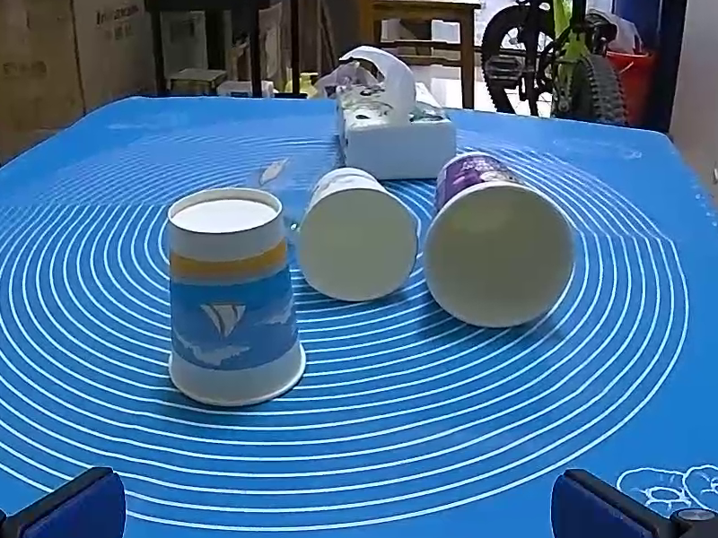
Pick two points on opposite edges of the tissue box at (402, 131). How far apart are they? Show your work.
True size ≈ 9.2 cm
Edge pixels: (339, 135), (454, 129)
Size in pixels = √((454 − 339)² + (135 − 129)²) = 115 px
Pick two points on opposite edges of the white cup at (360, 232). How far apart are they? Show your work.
True size ≈ 7.0 cm
Edge pixels: (336, 299), (379, 184)
Size in pixels = √((379 − 336)² + (299 − 184)²) = 123 px
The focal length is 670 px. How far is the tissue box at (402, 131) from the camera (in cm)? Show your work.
Distance from the camera = focal length × true size ÷ size in pixels = 670 × 9.2 ÷ 115 = 53.6 cm
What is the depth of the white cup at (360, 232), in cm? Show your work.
Distance from the camera = focal length × true size ÷ size in pixels = 670 × 7.0 ÷ 123 = 38.1 cm
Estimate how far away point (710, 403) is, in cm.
30.1
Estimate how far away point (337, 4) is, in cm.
204.7
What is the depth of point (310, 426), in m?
0.299
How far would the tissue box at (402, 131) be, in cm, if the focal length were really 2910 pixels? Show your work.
Distance from the camera = focal length × true size ÷ size in pixels = 2910 × 9.2 ÷ 115 = 232.8 cm
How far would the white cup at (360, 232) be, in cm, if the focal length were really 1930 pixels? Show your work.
Distance from the camera = focal length × true size ÷ size in pixels = 1930 × 7.0 ÷ 123 = 109.8 cm
